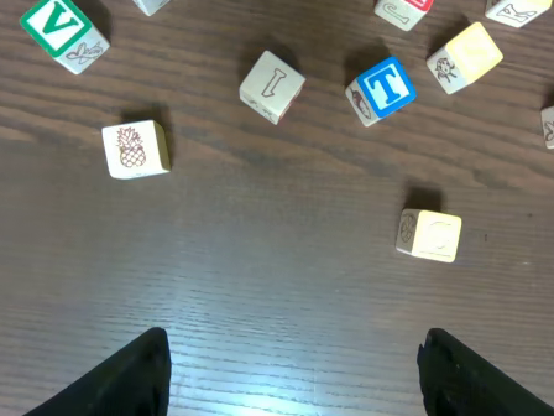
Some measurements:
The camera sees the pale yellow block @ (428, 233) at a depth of 25.3cm.
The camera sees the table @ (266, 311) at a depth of 27.7cm.
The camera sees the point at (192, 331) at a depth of 27.4cm.
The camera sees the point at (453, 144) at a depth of 28.4cm.
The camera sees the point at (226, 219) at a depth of 27.4cm.
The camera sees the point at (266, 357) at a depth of 27.8cm.
